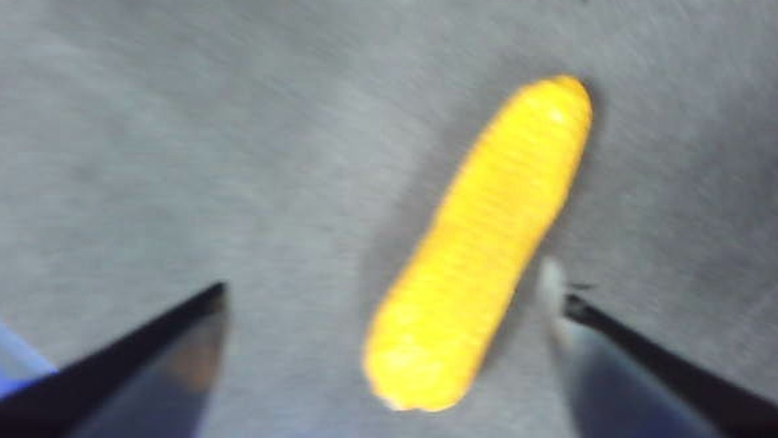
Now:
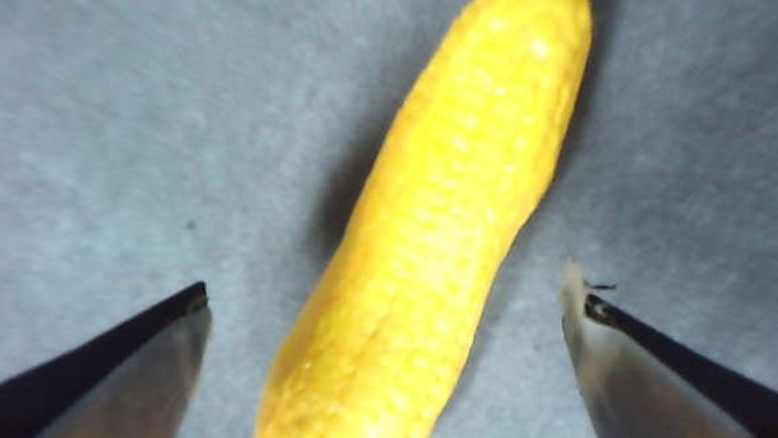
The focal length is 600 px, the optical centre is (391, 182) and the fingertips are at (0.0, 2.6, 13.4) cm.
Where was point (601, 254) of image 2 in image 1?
[599, 258]
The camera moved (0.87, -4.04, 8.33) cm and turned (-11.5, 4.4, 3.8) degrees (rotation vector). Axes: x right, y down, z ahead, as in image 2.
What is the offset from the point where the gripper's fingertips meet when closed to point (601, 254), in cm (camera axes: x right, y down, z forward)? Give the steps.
Match in image 1: (599, 258)
Lens distortion: small
With the camera's turn undone = (599, 258) rotated by (11.5, -4.4, -3.8) degrees = (548, 125)
Disparity in y = 125 - 254 = -129 px
Pixels from centre = 125 - 182 = -57 px
Depth = (focal length * move down - pixels from centre * move ahead) / disparity = (600 * (-4.04) - (-57) * 8.33) / (-129) = (-2424 - (-474.81)) / (-129) = -1949.19 / (-129) = 15.1 cm
Right of the camera = (x - centre x) * depth / focal length = (601 - 391) * 15.1 / 600 = 5.3 cm
Down from the camera = (y - centre y) * depth / focal length = (254 - 182) * 15.1 / 600 = 1.8 cm
From the fingertips = (right, down, depth) - fingertips = (5.3, 1.8, 15.1) - (0.0, 2.6, 13.4) = (5.3, -0.8, 1.7) cm
Between the fingers? no
